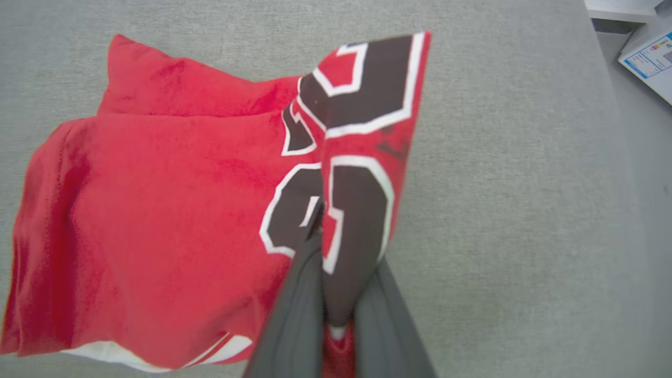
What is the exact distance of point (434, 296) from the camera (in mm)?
162

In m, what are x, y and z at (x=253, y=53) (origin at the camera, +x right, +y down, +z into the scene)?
(-0.058, -0.094, 0.183)

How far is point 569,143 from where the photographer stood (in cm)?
18.4

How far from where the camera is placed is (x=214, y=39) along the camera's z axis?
184 mm

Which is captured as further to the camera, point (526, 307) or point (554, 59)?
point (554, 59)

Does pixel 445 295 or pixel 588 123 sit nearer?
pixel 445 295

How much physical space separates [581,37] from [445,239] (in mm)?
222

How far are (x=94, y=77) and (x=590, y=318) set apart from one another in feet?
1.255

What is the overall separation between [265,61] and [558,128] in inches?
8.71

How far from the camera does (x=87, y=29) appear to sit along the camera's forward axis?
18.5 centimetres

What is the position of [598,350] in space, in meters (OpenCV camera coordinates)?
(0.177, 0.112, 0.158)

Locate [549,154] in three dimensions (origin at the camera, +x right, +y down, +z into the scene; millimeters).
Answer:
(156, -22, 182)

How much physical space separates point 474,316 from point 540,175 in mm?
109

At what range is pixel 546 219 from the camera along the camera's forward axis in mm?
173

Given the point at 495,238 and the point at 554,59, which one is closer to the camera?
the point at 495,238

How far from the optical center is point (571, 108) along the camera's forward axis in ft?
0.626

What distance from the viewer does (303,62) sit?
0.183m

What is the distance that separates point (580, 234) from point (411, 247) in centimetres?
12.3

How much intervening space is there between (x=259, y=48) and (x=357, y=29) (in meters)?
0.074

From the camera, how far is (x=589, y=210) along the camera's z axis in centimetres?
17.5

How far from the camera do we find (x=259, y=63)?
0.595 feet
